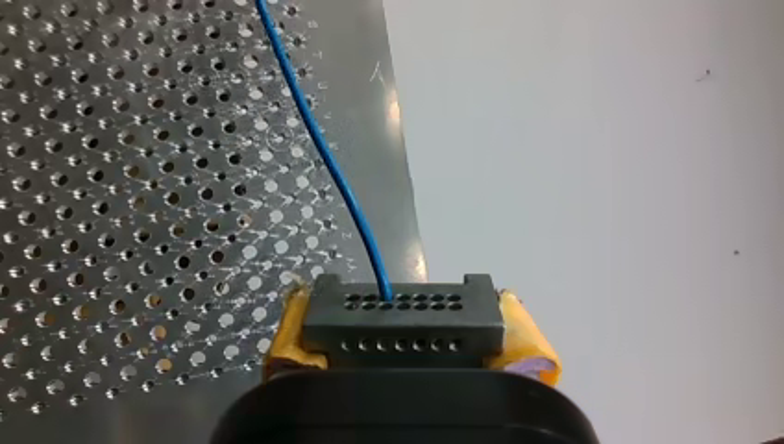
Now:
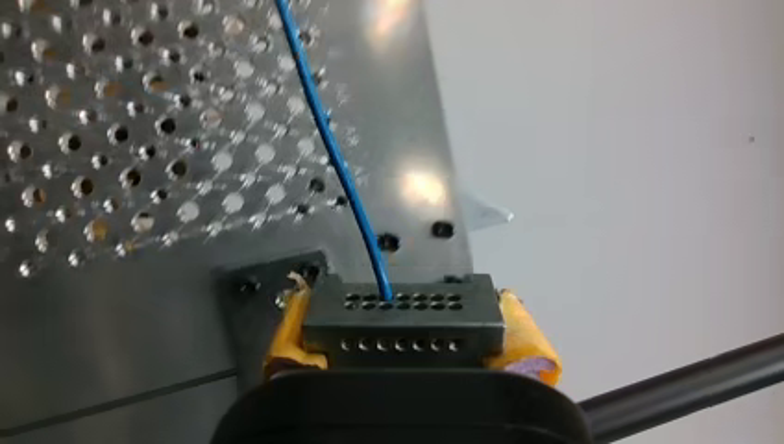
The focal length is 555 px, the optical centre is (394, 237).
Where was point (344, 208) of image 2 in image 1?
hidden
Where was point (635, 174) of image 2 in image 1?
[581, 321]
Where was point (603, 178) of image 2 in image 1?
[555, 324]
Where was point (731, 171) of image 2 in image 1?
[663, 319]
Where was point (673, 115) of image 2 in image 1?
[612, 275]
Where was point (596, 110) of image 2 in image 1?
[548, 271]
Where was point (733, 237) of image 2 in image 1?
[667, 374]
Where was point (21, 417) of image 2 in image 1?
out of view
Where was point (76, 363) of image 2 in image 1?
out of view
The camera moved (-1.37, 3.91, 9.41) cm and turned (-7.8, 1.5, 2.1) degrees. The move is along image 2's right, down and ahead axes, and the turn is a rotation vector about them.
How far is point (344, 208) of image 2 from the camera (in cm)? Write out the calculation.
Same point in image 1: hidden, so can't triangulate
Estimated depth ≈ 27.2 cm
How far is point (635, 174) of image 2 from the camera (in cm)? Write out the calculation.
Same point in image 1: (581, 321)
Lens distortion: small
Corrected for the turn = (581, 321) rotated by (7.8, -1.5, -2.1) degrees = (565, 238)
Shift in x = 565 - 635 = -70 px
Pixels from centre = 565 - 394 = 171 px
Depth = (focal length · move right - pixels from centre · move ahead) / shift = (555 · (-1.37) - 171 · 9.41) / (-70) = (-760.35 - 1609.11) / (-70) = -2369.46 / (-70) = 33.8 cm
